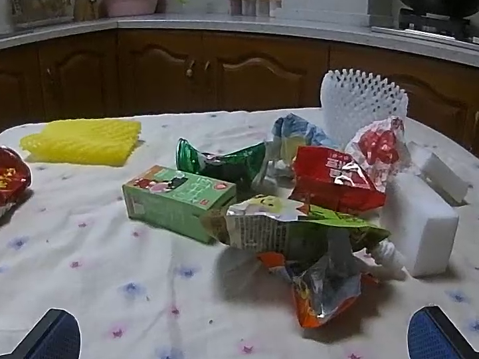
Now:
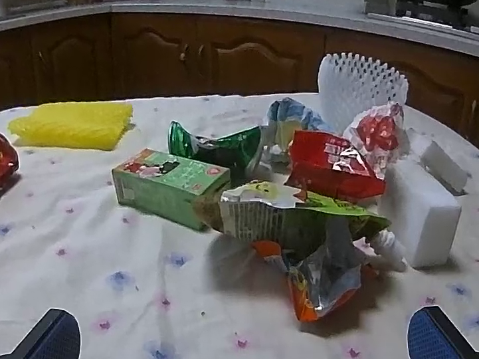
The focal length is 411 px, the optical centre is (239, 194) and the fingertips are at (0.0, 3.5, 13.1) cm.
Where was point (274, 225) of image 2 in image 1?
[279, 237]
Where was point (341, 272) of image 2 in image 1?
[343, 281]
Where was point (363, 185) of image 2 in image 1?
[363, 197]
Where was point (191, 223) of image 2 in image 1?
[199, 236]
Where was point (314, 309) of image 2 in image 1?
[316, 316]
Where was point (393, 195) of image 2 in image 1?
[393, 207]
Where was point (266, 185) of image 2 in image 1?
[270, 199]
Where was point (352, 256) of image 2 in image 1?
[353, 265]
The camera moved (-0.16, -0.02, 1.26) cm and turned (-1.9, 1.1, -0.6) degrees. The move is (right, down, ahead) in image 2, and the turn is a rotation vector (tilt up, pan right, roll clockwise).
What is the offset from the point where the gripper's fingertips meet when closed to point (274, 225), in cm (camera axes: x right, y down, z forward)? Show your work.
Match in image 1: (279, 237)
Lens distortion: small
With the camera's turn undone = (279, 237) rotated by (1.9, -1.1, 0.6) degrees = (271, 224)
Disparity in x = 271 - 274 = -3 px, too small to triangulate
Depth by eye ≈ 24.2 cm
Right of the camera = (x - centre x) · depth / focal length = (274 - 239) · 24.2 / 411 = 2.1 cm
Down from the camera = (y - centre y) · depth / focal length = (225 - 194) · 24.2 / 411 = 1.8 cm
Offset = (right, down, depth) - fingertips = (2.1, 1.8, 24.2) - (0.0, 3.5, 13.1) = (2.1, -1.7, 11.1) cm
Between the fingers? no
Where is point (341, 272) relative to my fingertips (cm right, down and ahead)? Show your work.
Match in image 1: (343, 281)
Lens distortion: small
With the camera's turn undone = (343, 281) rotated by (1.9, -1.1, 0.6) degrees = (333, 268)
Disparity in x = 333 - 341 = -8 px, too small to triangulate
Depth by eye ≈ 22.5 cm
Right of the camera ≈ 5.8 cm
Down from the camera ≈ 4.4 cm
Offset = (right, down, depth) - fingertips = (5.8, 4.4, 22.5) - (0.0, 3.5, 13.1) = (5.8, 0.9, 9.4) cm
Between the fingers? no
